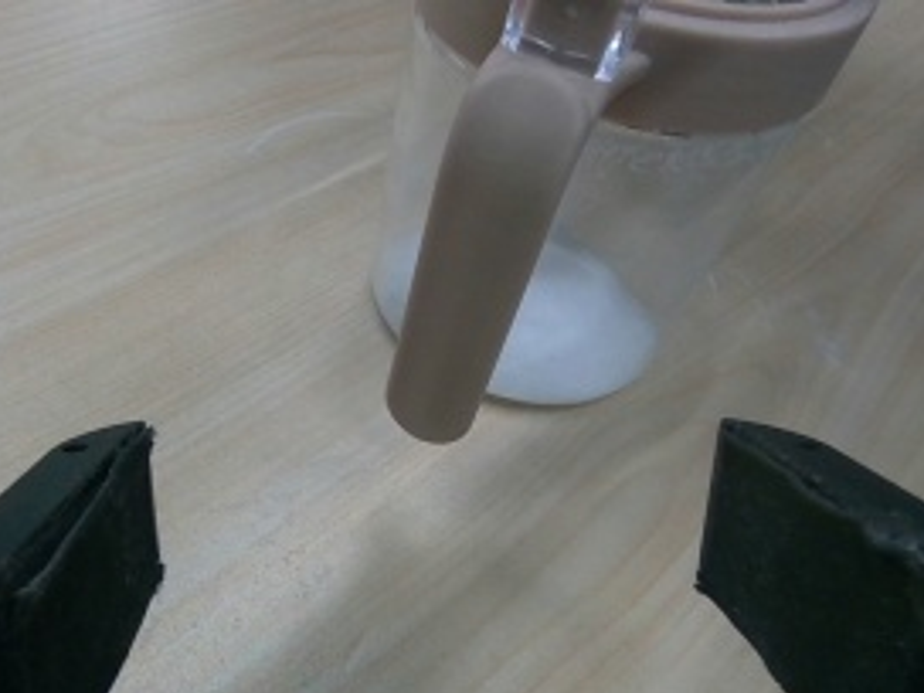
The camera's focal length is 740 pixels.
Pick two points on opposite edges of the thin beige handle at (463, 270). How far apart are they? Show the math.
True size ~ 6.5 cm
Opposite edges: (395, 415), (559, 68)
Size in the image = sqrt((559 - 395)**2 + (415 - 68)**2) = 384 px
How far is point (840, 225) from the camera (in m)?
0.248
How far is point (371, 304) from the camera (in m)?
0.198
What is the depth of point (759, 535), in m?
0.084
